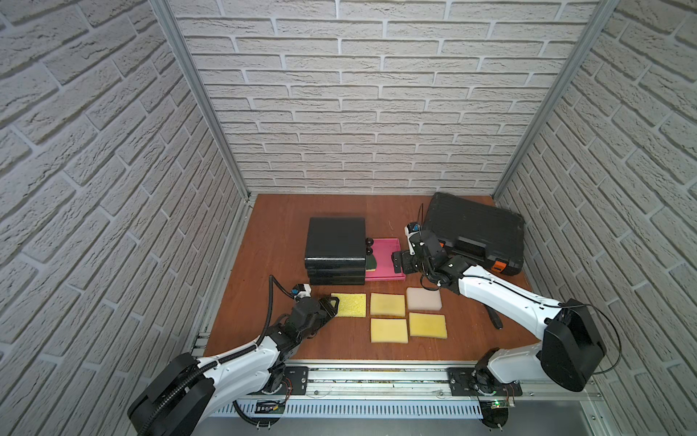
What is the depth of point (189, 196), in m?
0.854
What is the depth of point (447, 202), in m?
1.119
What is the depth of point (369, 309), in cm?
88.0
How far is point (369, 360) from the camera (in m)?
0.802
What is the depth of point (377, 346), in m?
0.825
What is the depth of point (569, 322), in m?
0.477
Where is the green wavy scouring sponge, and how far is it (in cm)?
(371, 265), 96.6 cm
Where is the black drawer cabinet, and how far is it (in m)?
(335, 247), 0.835 m
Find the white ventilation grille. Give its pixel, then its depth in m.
(274, 410), 0.721 m
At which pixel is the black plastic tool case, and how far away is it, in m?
(492, 237), 1.001 m
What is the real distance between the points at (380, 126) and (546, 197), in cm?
65.3
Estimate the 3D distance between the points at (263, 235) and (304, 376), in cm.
56.2
